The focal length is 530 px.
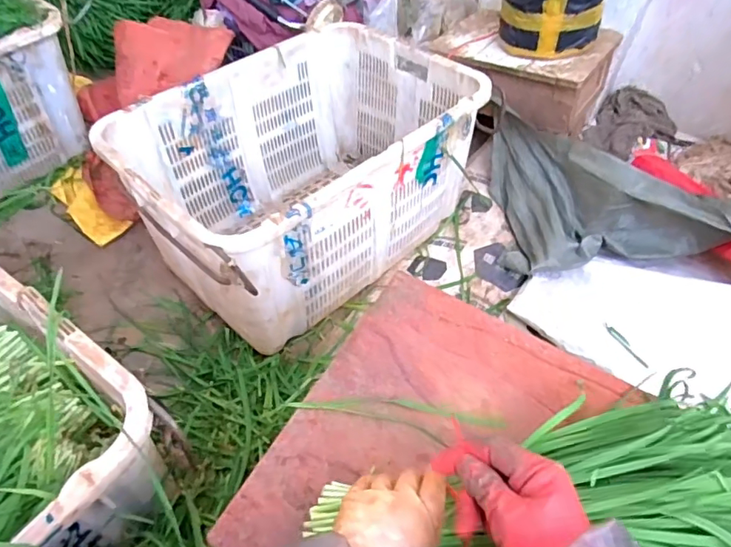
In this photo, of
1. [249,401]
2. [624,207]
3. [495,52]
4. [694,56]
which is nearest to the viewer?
[249,401]

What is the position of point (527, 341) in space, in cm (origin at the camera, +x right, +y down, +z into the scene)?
(19.9, 8.3, 65.0)

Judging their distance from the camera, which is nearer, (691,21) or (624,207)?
(624,207)

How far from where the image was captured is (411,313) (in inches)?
26.36

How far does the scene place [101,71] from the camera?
1645 mm

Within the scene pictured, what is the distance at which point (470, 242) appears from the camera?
48.61 inches

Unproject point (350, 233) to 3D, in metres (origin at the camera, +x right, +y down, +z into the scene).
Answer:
(-0.028, -0.073, 0.985)

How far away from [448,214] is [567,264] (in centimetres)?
29.7

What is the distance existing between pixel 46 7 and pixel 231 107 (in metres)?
0.467

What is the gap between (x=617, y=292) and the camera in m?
1.139

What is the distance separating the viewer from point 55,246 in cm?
121.5

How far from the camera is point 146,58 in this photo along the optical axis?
1.427 m

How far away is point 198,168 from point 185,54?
0.441m

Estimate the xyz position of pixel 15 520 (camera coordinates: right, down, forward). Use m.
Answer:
(-0.346, 0.245, 0.525)

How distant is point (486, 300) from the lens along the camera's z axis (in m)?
1.135

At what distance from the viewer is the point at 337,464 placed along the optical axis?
1.770 feet

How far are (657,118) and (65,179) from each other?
164.8 cm

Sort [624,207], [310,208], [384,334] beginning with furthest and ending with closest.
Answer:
[624,207] > [310,208] > [384,334]

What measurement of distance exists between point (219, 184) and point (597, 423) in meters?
0.993

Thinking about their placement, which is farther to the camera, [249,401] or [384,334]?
[249,401]

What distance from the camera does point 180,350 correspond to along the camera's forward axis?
107.5 cm

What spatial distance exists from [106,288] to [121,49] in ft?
2.369

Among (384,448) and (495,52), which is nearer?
(384,448)
